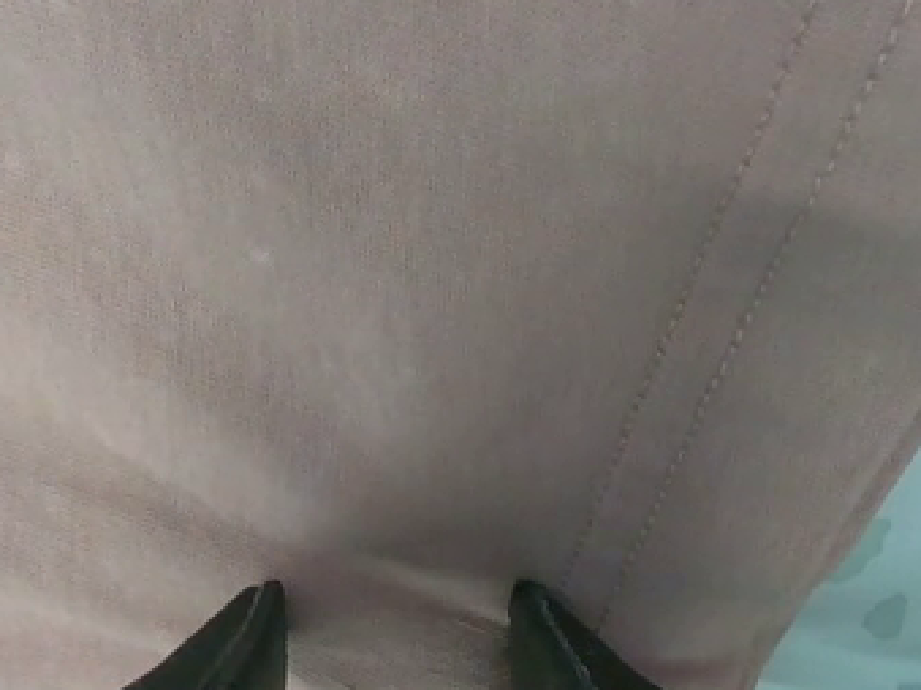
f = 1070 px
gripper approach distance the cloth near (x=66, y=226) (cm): 1.8
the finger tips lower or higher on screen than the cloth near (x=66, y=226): lower
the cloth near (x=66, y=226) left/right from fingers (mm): 37 left
